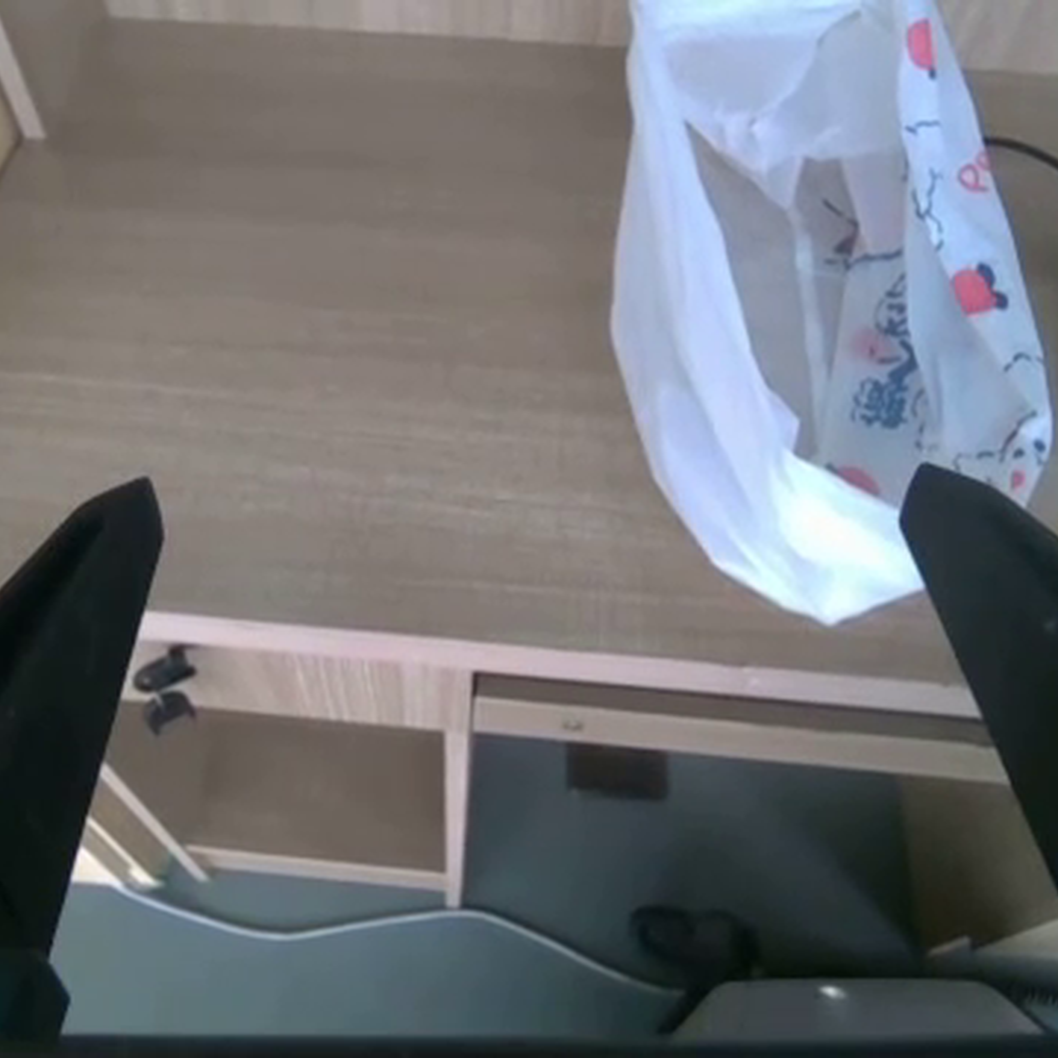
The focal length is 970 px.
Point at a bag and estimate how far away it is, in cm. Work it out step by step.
Location: (827, 336)
Opposite edges: (616, 343), (1008, 238)
Size in the image = √((1008 − 616)² + (343 − 238)²) = 406 px
True size ≈ 19.9 cm
Distance from the camera = focal length × true size / size in the image = 970 × 19.9 / 406 = 47.5 cm
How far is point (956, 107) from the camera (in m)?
0.484
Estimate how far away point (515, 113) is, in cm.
64.4
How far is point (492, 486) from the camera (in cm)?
47.6
